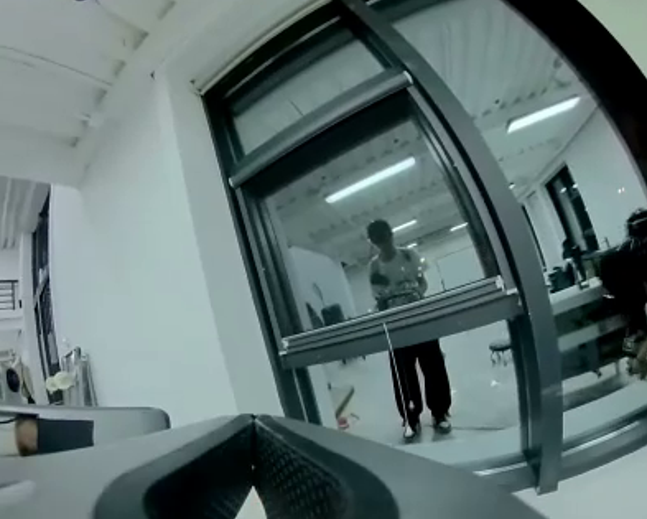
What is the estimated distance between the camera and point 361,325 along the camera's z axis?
0.79m

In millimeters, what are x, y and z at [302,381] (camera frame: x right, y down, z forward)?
(-70, 487, 925)

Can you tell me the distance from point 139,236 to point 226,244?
431 millimetres

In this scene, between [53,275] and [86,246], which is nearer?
[86,246]

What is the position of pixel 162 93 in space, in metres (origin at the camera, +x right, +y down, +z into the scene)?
(-0.682, -0.813, 0.912)

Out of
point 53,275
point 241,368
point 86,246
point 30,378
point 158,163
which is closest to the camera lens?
point 241,368

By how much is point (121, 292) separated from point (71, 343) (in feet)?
3.39

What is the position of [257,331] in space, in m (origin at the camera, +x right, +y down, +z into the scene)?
(-0.230, 0.257, 0.837)

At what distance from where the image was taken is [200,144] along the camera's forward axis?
0.95 m

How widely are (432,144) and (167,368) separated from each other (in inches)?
47.63

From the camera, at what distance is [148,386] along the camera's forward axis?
77.9 centimetres

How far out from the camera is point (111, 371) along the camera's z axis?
0.91 meters

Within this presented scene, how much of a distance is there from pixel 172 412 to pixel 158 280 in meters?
0.53

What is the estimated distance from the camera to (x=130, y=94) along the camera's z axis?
1.02 m

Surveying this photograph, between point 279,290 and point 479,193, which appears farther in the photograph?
point 279,290

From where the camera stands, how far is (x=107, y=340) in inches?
37.01

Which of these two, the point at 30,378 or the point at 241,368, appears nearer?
the point at 241,368

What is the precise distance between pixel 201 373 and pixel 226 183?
76.6 centimetres

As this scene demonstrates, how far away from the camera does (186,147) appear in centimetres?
85.3

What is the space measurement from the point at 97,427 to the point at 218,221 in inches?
33.87

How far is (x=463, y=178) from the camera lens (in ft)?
2.35

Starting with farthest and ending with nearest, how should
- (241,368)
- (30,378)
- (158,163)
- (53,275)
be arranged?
(30,378)
(53,275)
(158,163)
(241,368)

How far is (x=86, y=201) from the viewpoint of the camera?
1201 mm
